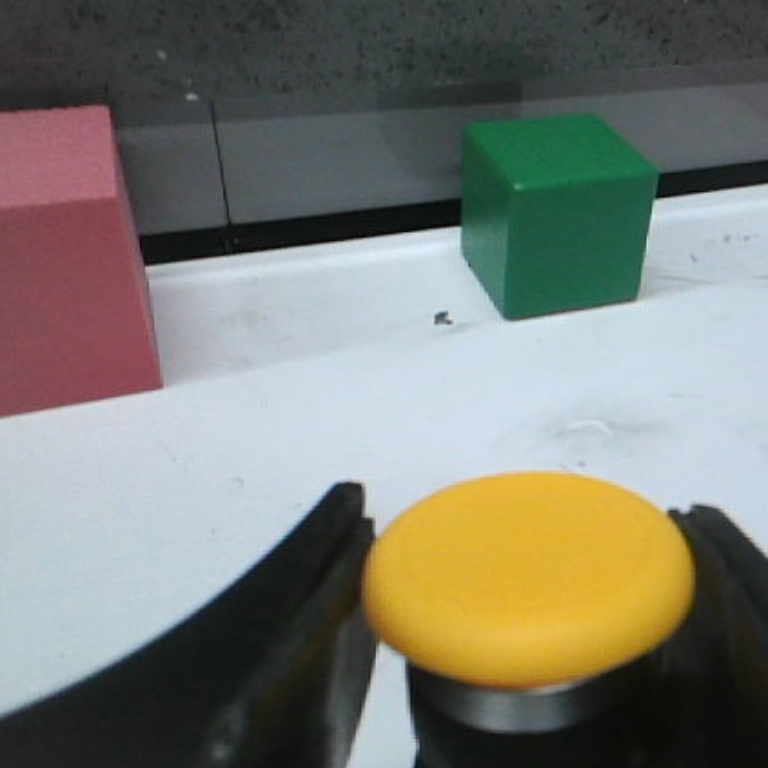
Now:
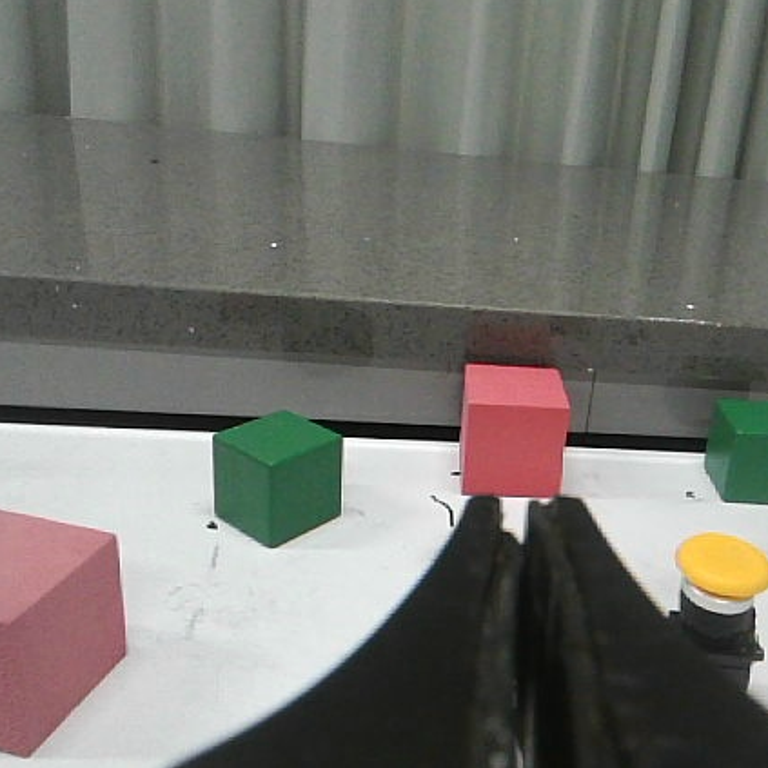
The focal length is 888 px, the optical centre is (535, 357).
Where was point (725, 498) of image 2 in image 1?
[508, 313]
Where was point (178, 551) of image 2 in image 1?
out of view
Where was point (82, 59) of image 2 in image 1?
out of view
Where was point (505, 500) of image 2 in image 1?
[30, 420]
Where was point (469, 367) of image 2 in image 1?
out of view
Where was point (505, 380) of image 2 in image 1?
out of view
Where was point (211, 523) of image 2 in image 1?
out of view
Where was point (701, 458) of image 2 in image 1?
[456, 239]
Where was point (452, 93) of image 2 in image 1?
out of view
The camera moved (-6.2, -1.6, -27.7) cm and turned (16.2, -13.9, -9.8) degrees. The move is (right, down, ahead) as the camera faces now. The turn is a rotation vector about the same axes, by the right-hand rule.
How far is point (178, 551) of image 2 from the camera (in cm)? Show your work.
Same point in image 1: out of view, so can't triangulate
Estimated depth ~ 45.1 cm
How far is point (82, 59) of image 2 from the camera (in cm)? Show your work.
Same point in image 1: out of view, so can't triangulate
Estimated depth ~ 106.7 cm
